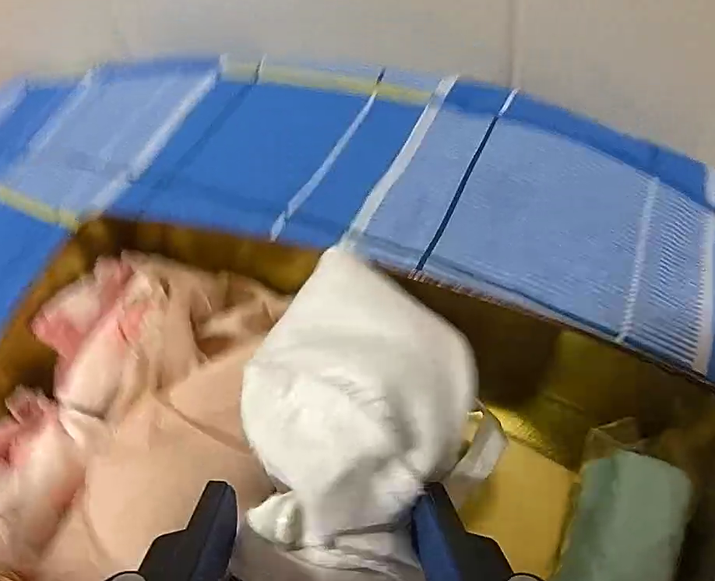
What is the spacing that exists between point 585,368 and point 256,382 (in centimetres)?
9.6

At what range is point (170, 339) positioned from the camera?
15.0cm

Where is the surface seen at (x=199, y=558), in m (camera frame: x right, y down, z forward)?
(-0.028, 0.047, 0.073)

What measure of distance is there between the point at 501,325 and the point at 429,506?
66 millimetres

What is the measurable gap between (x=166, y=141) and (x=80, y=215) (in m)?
0.07

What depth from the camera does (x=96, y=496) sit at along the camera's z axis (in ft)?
0.39

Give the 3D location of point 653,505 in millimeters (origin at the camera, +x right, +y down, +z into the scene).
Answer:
(86, 56, 107)

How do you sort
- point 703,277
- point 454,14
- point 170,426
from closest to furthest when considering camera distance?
point 170,426
point 703,277
point 454,14

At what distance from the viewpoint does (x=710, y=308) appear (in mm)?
174

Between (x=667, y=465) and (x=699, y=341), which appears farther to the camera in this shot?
(x=699, y=341)

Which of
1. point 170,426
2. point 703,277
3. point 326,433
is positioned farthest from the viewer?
point 703,277

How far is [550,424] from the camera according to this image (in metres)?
0.15

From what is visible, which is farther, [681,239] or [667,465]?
[681,239]

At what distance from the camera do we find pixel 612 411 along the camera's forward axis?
0.13 metres

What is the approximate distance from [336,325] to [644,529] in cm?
10.3

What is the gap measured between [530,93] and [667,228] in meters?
0.13

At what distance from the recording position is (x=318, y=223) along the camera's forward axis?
0.23 meters

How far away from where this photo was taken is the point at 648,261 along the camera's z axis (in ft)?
0.63

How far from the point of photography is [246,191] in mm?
247

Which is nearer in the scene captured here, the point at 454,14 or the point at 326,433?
the point at 326,433

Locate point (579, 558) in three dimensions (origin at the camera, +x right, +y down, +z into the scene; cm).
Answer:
(6.4, 7.1, 10.8)

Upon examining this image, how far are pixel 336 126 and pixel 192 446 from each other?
0.20 metres

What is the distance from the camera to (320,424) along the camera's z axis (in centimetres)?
9.5
